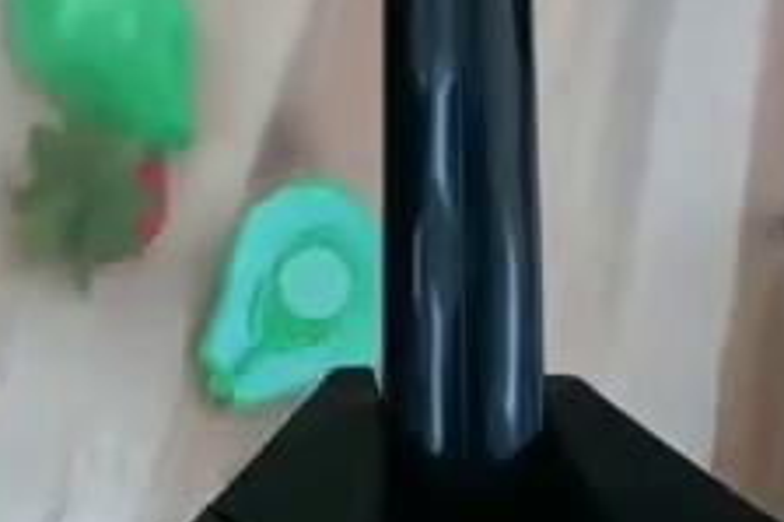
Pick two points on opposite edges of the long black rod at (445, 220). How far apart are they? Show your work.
Actual span: about 1.4 cm
Endpoints: (382, 221), (539, 219)
Span in the image = sqrt((539 - 382)^2 + (221 - 219)^2) = 157 px
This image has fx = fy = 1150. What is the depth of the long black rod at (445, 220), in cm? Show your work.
Distance = focal length * actual span / span in the image = 1150 * 1.4 / 157 = 10.3 cm
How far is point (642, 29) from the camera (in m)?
0.406
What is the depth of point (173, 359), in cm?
29.1
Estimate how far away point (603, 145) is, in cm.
38.2
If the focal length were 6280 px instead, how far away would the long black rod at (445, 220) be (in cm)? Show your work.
Distance = focal length * actual span / span in the image = 6280 * 1.4 / 157 = 56.0 cm
